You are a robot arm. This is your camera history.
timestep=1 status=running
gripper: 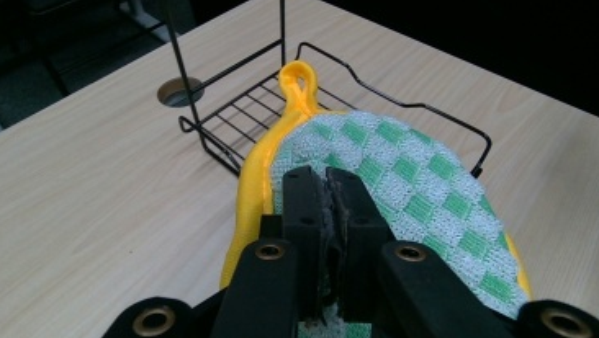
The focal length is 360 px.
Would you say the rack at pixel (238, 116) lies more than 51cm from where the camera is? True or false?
False

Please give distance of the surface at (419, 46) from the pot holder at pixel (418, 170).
About 33.4cm

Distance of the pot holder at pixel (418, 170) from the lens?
About 14.4cm

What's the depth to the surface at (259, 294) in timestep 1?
About 6.0cm

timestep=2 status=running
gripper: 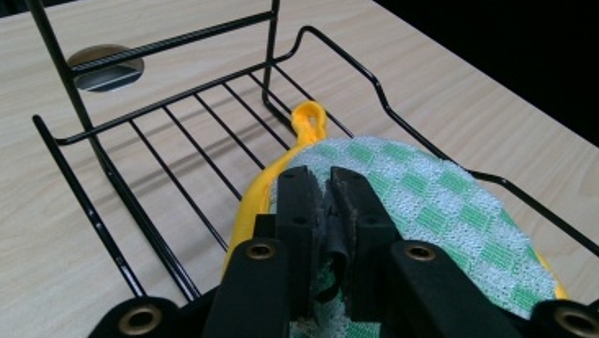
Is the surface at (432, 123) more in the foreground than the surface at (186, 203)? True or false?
False

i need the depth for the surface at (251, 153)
About 20.6cm

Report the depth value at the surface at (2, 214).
About 16.1cm

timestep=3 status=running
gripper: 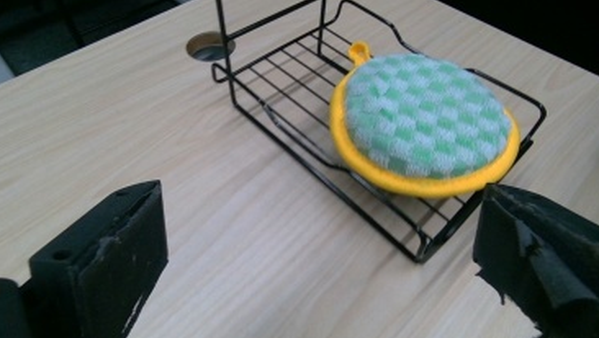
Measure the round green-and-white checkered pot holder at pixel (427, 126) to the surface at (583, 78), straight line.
About 24.8cm

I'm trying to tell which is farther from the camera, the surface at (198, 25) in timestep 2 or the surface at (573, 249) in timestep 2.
The surface at (198, 25) in timestep 2

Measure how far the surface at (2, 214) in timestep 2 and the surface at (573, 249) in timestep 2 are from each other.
About 30.2cm

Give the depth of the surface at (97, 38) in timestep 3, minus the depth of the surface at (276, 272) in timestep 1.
125.9cm

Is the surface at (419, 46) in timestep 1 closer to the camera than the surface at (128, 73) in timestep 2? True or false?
False

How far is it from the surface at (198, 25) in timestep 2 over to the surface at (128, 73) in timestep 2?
About 7.6cm

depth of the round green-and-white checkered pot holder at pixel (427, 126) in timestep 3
About 21.5cm

